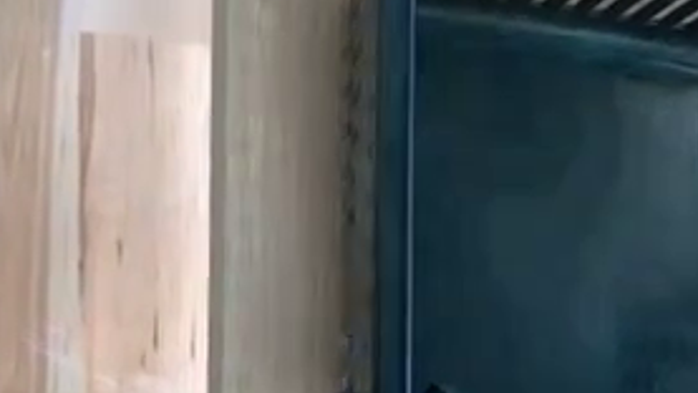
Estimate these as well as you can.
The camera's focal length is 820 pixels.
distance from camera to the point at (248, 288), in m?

0.146 m.

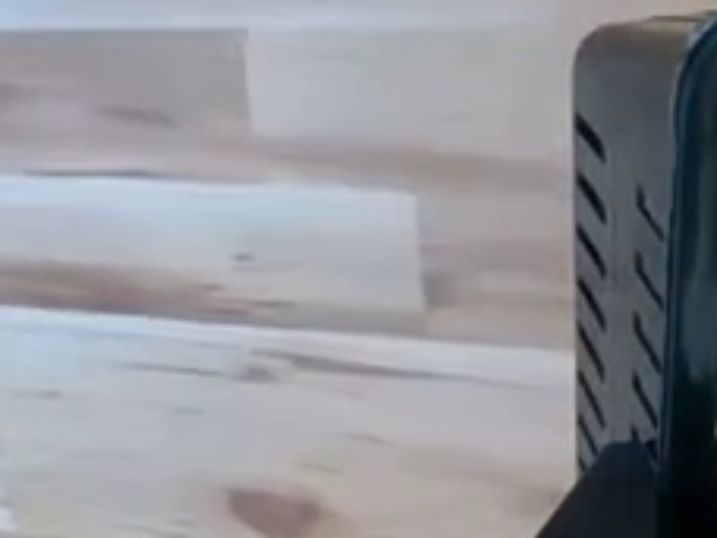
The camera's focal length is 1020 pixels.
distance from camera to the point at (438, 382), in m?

0.303 m.

